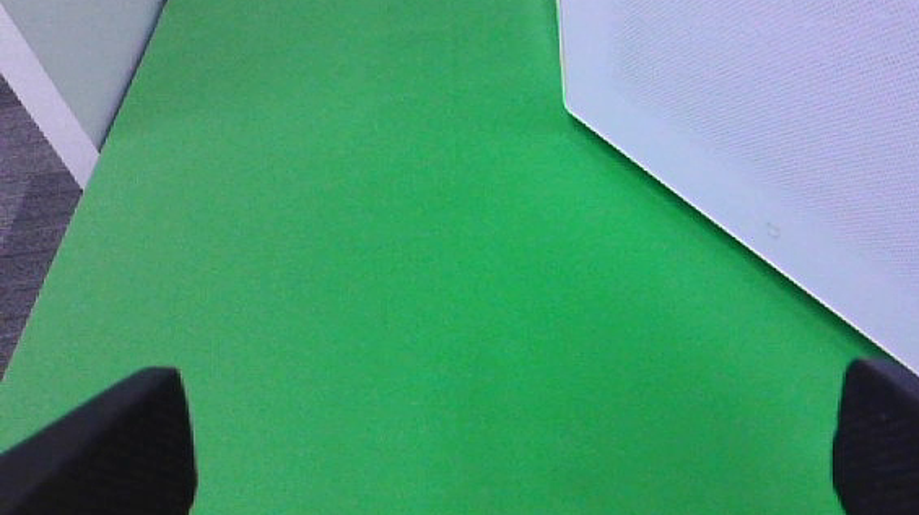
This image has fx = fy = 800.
Operator: To line the tool tip up with the white box-shaped microwave oven @ (804, 36), do you move up or down in the image? Reply in plain English.
Robot: As shown by the wrist cam, the gripper reaches the white box-shaped microwave oven @ (804, 36) in aim by moving up.
Operator: Where's the white box-shaped microwave oven @ (804, 36) relative to the claw, left or right? Reply in plain English.
Robot: Horizontally, the white box-shaped microwave oven @ (804, 36) is offset from the gripper to the right.
Operator: What's the approach distance from the fingertips to the white box-shaped microwave oven @ (804, 36)? Reply in plain English.
Robot: The fingertips would draw level with the white box-shaped microwave oven @ (804, 36) after a forward move of 25.0 cm.
